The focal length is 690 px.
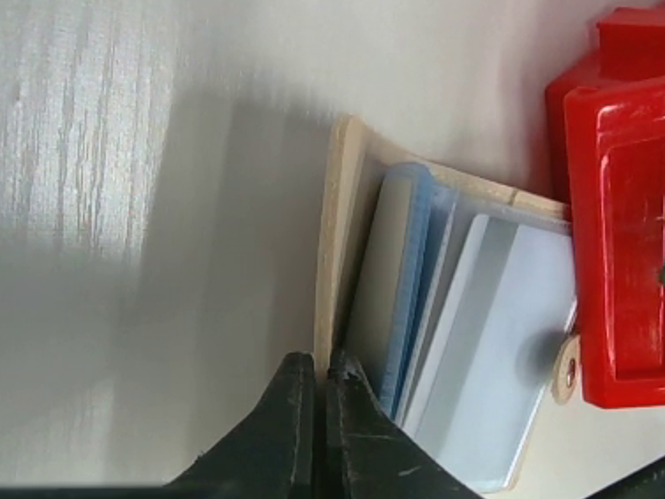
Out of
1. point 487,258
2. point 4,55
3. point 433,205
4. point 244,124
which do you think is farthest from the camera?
point 487,258

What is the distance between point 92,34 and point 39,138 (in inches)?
0.81

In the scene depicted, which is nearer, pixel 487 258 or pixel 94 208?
pixel 94 208

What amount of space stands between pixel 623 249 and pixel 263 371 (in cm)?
11.6

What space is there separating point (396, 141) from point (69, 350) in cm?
9.6

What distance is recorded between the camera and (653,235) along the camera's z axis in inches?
8.09

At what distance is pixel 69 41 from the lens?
0.12 m

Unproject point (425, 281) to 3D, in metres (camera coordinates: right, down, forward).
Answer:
(0.025, 0.009, 0.185)

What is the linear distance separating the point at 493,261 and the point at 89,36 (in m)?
0.12

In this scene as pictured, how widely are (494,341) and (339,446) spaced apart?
0.13 m

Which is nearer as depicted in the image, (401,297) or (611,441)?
(401,297)

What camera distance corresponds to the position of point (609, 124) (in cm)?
18.9

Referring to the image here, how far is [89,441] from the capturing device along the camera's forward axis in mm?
142

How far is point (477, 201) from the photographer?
7.48 inches

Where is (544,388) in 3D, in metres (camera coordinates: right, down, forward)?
(0.073, 0.048, 0.235)

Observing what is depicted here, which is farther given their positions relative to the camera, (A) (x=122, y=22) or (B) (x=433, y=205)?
(B) (x=433, y=205)

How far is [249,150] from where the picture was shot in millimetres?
151

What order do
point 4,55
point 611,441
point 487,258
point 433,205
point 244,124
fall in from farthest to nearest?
point 611,441 → point 487,258 → point 433,205 → point 244,124 → point 4,55

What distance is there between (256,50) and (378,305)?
0.06 m

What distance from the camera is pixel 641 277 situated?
21.4cm

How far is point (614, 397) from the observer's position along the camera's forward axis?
0.776ft

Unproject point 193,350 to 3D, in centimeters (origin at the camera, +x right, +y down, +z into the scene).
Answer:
(-3.1, 2.3, 15.4)

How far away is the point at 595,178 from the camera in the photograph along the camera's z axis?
0.645ft
